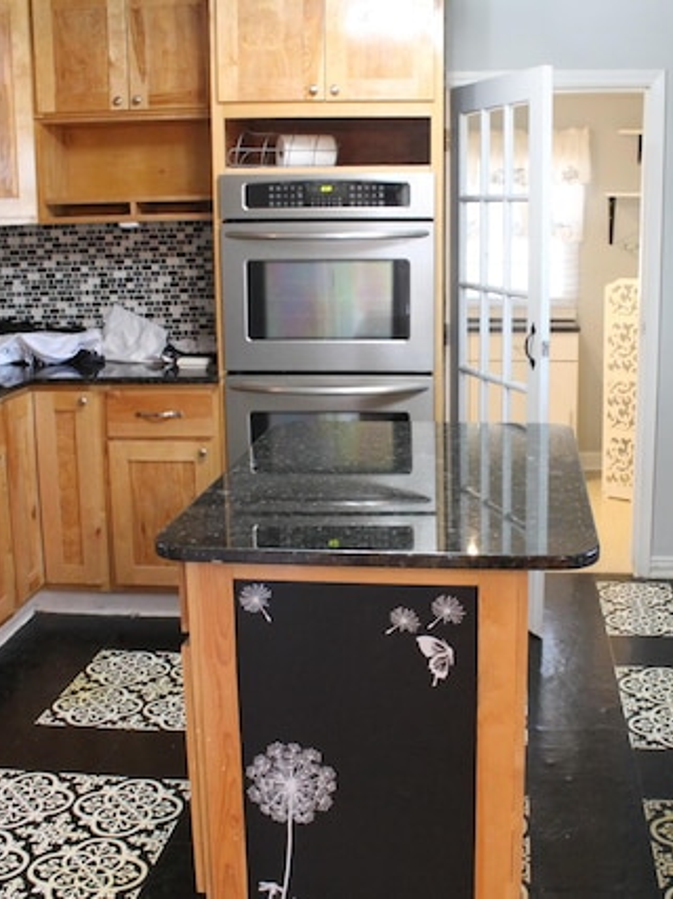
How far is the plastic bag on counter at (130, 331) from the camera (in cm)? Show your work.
Opposite edges: (102, 335), (167, 335)
Actual span ≈ 24.5 cm
Span in pixels = 167 - 102 = 65 px
Focal length ≈ 1140 px
Depth = focal length · actual span / span in pixels = 1140 · 24.5 / 65 = 429.7 cm
